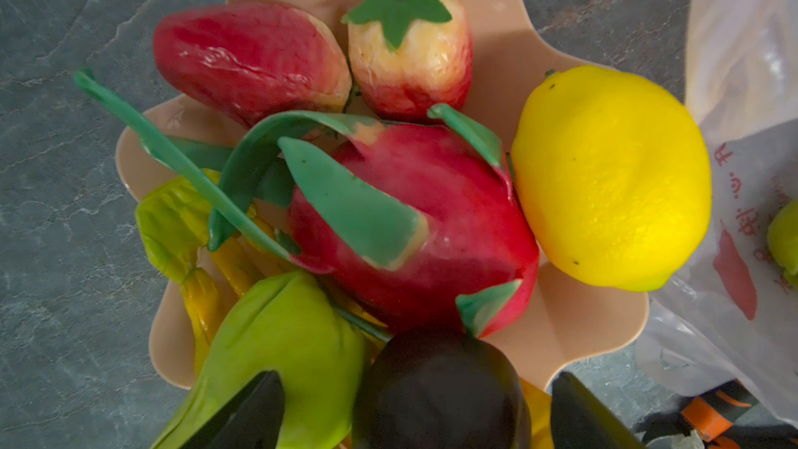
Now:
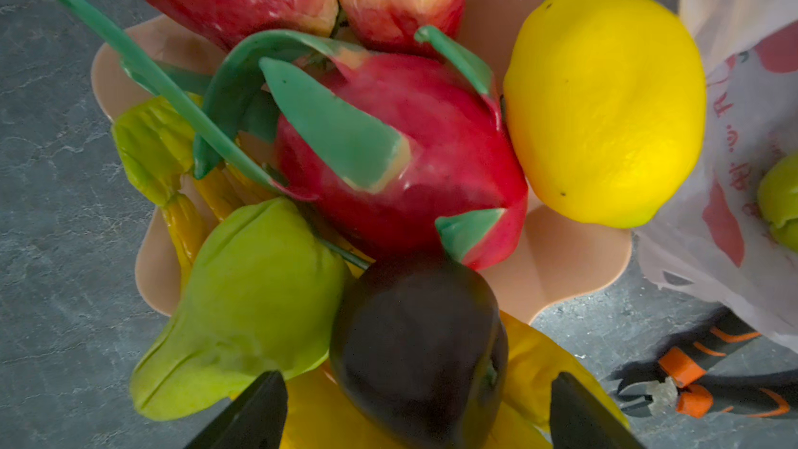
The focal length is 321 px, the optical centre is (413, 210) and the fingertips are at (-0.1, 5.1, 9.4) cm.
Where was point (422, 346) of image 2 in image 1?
[447, 432]
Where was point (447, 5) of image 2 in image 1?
[458, 81]
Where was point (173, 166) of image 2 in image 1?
[191, 242]
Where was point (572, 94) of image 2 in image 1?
[580, 171]
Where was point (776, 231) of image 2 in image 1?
[790, 277]
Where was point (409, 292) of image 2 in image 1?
[433, 377]
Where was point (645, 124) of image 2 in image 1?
[655, 200]
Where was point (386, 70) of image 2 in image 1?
[400, 145]
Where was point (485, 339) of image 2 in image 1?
[512, 424]
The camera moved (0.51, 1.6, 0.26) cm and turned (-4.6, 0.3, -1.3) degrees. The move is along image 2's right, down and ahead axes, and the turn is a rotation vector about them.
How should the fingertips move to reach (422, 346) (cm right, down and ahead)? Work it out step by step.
In image 1: (447, 432)
Lens distortion: small, but non-square pixels can throw off triangulation
Depth by eye ≈ 9.4 cm
Right of the camera ≈ 0.3 cm
Down from the camera ≈ 3.7 cm
From the fingertips = (right, down, depth) − fingertips = (0.3, 3.7, 9.4) − (-0.1, 5.1, 9.4) = (0.4, -1.4, 0.0) cm
Is that point where the fingertips would close? maybe
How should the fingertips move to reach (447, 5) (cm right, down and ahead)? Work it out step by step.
In image 1: (458, 81)
Lens distortion: small, but non-square pixels can throw off triangulation
Depth by eye ≈ 13.2 cm
Right of the camera ≈ 1.4 cm
Down from the camera ≈ -7.9 cm
From the fingertips = (right, down, depth) − fingertips = (1.4, -7.9, 13.2) − (-0.1, 5.1, 9.4) = (1.5, -13.0, 3.8) cm
Is that point where the fingertips would close? no
